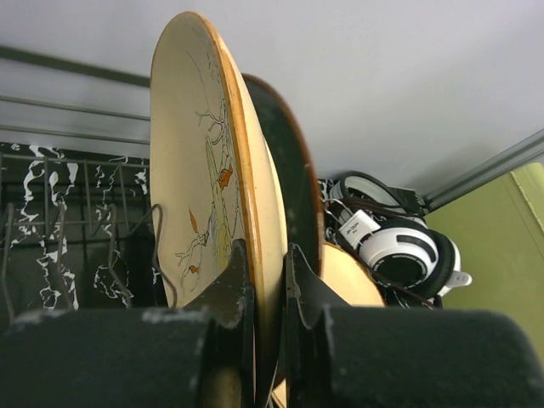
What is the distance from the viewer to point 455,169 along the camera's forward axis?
0.60m

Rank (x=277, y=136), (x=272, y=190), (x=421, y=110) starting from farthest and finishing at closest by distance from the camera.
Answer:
(x=421, y=110) > (x=277, y=136) > (x=272, y=190)

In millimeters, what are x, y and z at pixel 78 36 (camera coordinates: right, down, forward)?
(-136, -118, 228)

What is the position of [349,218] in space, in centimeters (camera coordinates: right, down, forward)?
(9.7, 1.4, 43.5)

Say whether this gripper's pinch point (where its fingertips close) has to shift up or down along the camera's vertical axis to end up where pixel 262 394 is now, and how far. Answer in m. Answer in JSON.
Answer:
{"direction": "down", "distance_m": 0.038}

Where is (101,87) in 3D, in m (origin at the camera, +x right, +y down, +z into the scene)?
(-0.141, -0.098, 0.268)

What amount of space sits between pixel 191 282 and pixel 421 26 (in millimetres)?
284

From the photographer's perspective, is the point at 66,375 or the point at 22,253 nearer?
the point at 66,375

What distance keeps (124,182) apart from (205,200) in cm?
18.9

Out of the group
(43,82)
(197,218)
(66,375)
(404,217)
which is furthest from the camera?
(404,217)

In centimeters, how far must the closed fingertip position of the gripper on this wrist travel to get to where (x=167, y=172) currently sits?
12.5

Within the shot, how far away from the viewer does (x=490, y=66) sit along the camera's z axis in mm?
356

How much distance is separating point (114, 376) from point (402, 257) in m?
0.41

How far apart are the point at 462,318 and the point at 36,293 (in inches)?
12.13

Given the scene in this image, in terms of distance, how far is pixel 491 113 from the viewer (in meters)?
0.45

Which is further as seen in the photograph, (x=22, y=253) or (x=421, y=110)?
(x=421, y=110)

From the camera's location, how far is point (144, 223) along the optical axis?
33.0cm

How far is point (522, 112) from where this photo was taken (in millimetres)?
466

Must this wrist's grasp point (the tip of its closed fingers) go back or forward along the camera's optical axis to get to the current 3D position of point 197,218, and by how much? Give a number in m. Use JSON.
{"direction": "forward", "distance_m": 0.055}

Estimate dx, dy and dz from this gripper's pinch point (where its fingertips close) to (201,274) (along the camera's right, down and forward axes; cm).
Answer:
(-4.4, 2.1, 5.5)

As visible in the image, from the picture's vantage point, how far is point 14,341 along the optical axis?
33mm

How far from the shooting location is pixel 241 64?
28.1 centimetres

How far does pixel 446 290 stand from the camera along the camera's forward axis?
426 millimetres

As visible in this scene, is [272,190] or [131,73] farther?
[131,73]

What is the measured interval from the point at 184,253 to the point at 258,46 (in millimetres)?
174

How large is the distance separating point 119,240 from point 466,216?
0.48 m

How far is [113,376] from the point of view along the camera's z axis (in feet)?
0.10
